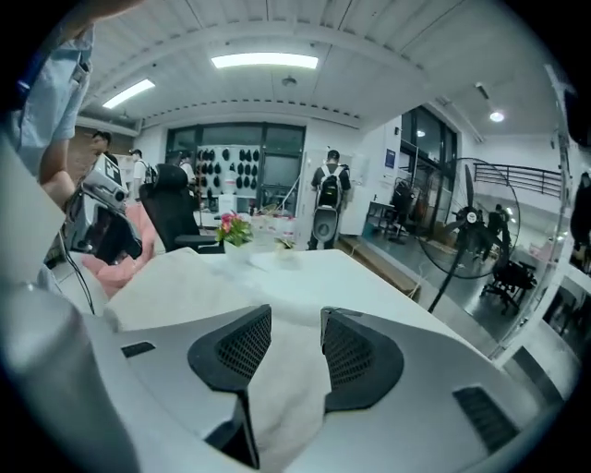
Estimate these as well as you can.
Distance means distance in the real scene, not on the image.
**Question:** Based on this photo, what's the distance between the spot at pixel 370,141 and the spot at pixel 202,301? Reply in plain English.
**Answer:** The Euclidean distance from the spot at pixel 370,141 to the spot at pixel 202,301 measures 3.89 meters.

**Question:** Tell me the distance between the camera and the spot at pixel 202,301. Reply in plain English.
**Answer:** Seen from the camera, the spot at pixel 202,301 lies at a depth of 0.24 meters.

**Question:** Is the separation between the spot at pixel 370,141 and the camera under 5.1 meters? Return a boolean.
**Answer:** true

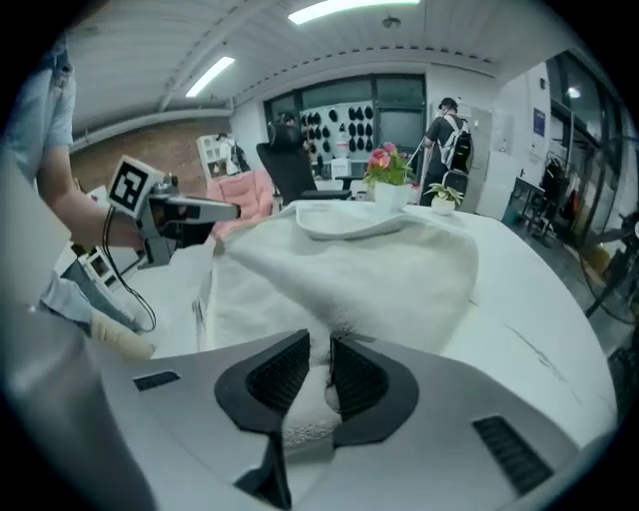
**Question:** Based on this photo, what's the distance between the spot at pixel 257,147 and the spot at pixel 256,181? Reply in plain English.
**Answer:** The Euclidean distance from the spot at pixel 257,147 to the spot at pixel 256,181 measures 0.79 meters.

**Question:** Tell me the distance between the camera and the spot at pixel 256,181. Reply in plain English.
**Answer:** Seen from the camera, the spot at pixel 256,181 lies at a depth of 1.38 meters.

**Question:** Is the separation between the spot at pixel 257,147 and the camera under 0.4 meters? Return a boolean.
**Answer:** false

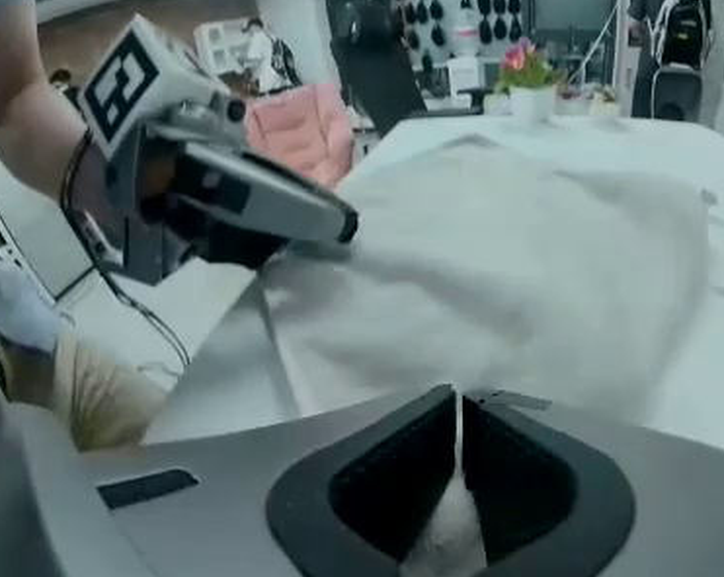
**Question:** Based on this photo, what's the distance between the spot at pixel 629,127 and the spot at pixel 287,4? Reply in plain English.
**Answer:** The Euclidean distance from the spot at pixel 629,127 to the spot at pixel 287,4 measures 4.68 meters.

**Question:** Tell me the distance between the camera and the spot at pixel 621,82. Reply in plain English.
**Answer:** Seen from the camera, the spot at pixel 621,82 lies at a depth of 1.39 meters.

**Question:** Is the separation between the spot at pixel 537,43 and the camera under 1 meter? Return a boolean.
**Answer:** false

